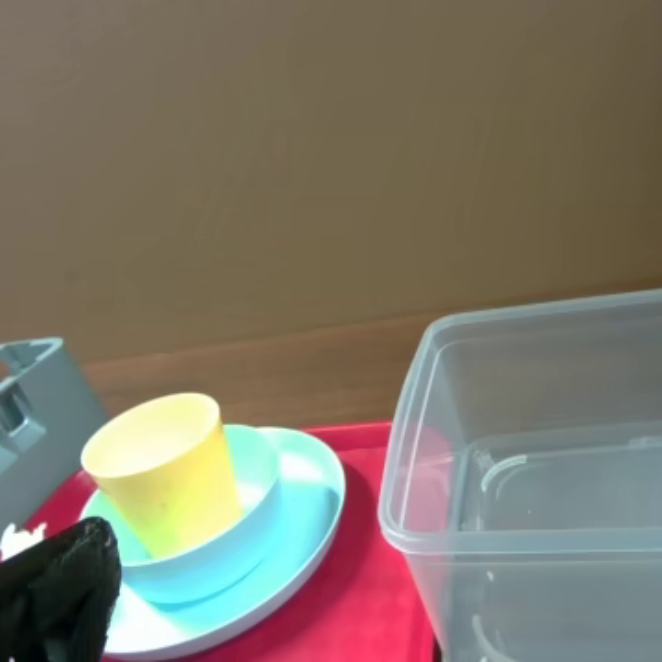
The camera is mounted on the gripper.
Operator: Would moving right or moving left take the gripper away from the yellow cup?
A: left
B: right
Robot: B
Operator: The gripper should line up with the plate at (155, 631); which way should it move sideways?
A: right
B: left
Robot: B
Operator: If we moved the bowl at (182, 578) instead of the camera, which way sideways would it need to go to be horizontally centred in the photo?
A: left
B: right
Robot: B
